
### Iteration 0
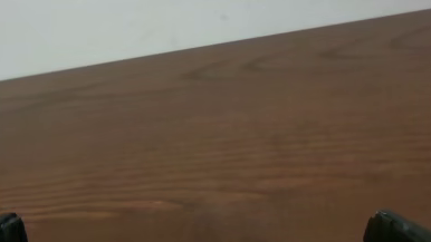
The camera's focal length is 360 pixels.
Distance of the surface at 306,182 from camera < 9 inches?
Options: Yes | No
No

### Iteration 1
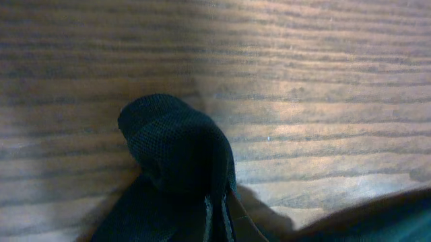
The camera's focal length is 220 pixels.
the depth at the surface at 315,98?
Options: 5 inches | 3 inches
5 inches
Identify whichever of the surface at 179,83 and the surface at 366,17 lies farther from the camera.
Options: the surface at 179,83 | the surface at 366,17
the surface at 366,17
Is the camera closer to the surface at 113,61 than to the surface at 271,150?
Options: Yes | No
Yes
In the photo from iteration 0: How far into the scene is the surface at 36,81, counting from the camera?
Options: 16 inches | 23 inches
23 inches
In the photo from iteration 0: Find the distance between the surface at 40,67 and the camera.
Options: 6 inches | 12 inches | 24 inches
24 inches
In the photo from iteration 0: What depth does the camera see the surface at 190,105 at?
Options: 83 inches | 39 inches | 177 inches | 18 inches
18 inches
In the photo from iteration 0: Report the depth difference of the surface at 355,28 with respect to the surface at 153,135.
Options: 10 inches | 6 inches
6 inches
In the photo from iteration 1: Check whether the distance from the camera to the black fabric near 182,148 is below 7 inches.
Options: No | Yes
Yes
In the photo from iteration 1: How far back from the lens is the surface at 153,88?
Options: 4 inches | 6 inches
4 inches
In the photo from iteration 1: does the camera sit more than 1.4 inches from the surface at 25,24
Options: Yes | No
Yes
